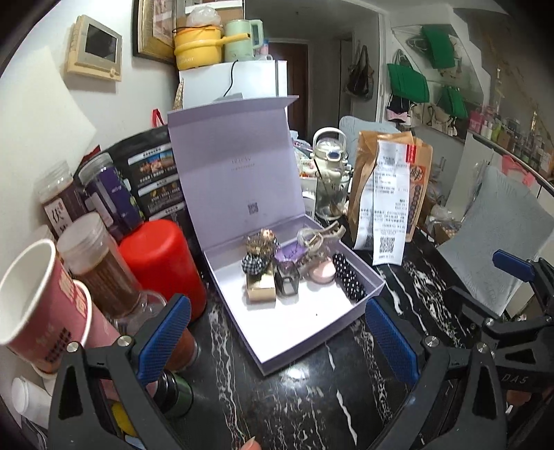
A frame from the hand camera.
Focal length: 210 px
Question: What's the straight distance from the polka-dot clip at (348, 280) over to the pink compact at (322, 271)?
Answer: Somewhere around 5 centimetres.

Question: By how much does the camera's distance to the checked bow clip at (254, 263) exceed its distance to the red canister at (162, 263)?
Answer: It's 9 centimetres deeper.

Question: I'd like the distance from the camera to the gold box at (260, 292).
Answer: Depth: 32 centimetres.

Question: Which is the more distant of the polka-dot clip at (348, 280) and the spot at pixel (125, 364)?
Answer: The polka-dot clip at (348, 280) is more distant.

